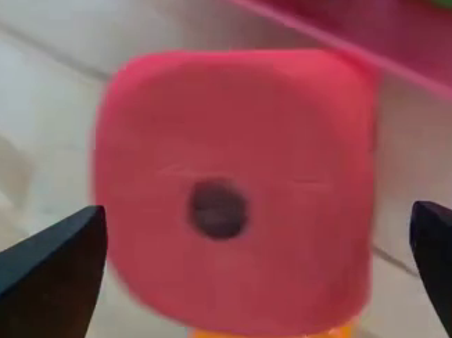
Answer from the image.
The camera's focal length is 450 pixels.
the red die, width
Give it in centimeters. 8cm
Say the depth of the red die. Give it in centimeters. 12cm
